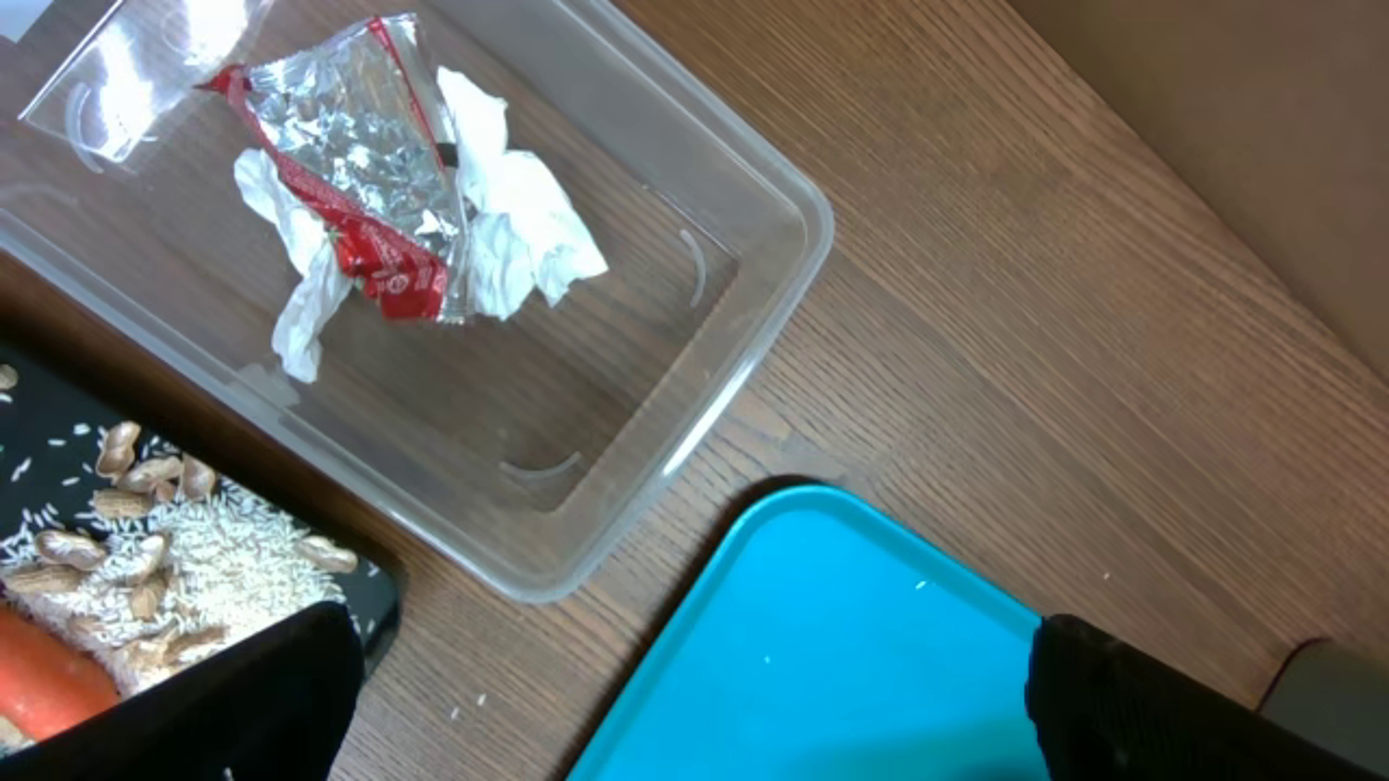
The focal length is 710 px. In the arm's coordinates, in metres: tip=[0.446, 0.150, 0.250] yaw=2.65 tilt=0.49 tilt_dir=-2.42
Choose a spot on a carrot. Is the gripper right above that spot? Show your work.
Carrot: pixel (55, 684)
Where the gripper would land: (599, 460)
Gap right in the image: about -0.220 m
Gap up in the image: about -0.087 m
Image right, in the arm's axes = (cos(yaw), sin(yaw)) = (cos(2.65), sin(2.65)) = (-0.882, 0.472)
Image up, in the arm's axes = (-sin(yaw), cos(yaw)) = (-0.472, -0.882)
Move = gap right * image right + gap up * image up = -0.220 * (-0.882, 0.472) + (-0.087) * (-0.472, -0.882) = (0.235, -0.027) m
Goal = tip + move = (0.446, 0.150) + (0.235, -0.027) = (0.681, 0.123) m
Distance to move = sqrt(0.235^2 + (-0.027)^2) = 0.237 m
Lined up (within 0.02 m)? 0.237 >= 0.02, so no
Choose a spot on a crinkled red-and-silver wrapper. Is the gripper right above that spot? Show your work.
Crinkled red-and-silver wrapper: pixel (339, 107)
Where the gripper would land: (599, 460)
Gap right in the image: about -0.104 m
Gap up in the image: about 0.143 m
Image right, in the arm's axes = (cos(yaw), sin(yaw)) = (cos(2.65), sin(2.65)) = (-0.882, 0.472)
Image up, in the arm's axes = (-sin(yaw), cos(yaw)) = (-0.472, -0.882)
Move = gap right * image right + gap up * image up = -0.104 * (-0.882, 0.472) + 0.143 * (-0.472, -0.882) = (0.024, -0.175) m
Goal = tip + move = (0.446, 0.150) + (0.024, -0.175) = (0.470, -0.025) m
Distance to move = sqrt(0.024^2 + (-0.175)^2) = 0.177 m
Lined up (within 0.02 m)? 0.177 >= 0.02, so no
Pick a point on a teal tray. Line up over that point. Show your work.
Teal tray: pixel (832, 671)
Where the gripper would land: (599, 460)
Gap right in the image: about 0.121 m
Gap up in the image: about -0.110 m
Image right, in the arm's axes = (cos(yaw), sin(yaw)) = (cos(2.65), sin(2.65)) = (-0.882, 0.472)
Image up, in the arm's axes = (-sin(yaw), cos(yaw)) = (-0.472, -0.882)
Move = gap right * image right + gap up * image up = 0.121 * (-0.882, 0.472) + (-0.110) * (-0.472, -0.882) = (-0.055, 0.154) m
Goal = tip + move = (0.446, 0.150) + (-0.055, 0.154) = (0.391, 0.304) m
Distance to move = sqrt((-0.055)^2 + 0.154^2) = 0.164 m
Lined up to begin with (within 0.02 m)? 0.164 >= 0.02, so no
